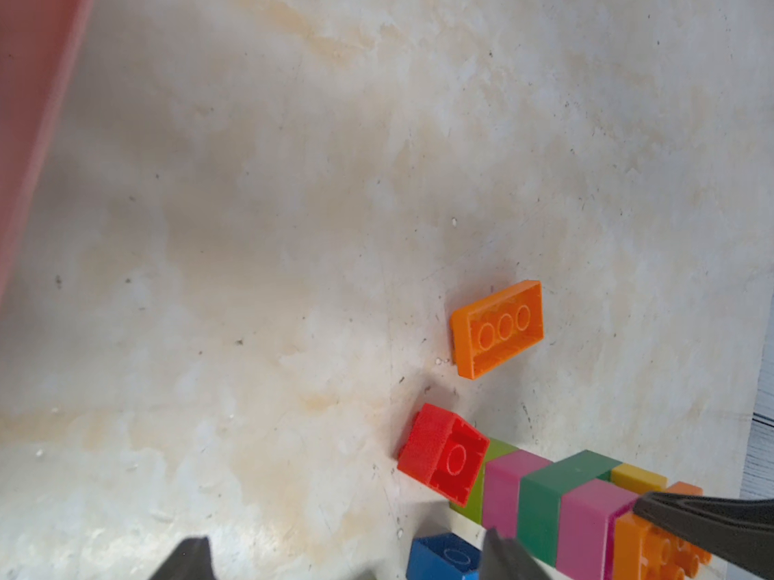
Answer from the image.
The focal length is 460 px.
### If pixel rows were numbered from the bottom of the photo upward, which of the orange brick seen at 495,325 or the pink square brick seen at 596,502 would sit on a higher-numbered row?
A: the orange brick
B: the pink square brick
A

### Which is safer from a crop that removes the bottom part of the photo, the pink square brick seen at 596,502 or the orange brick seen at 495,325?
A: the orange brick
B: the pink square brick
A

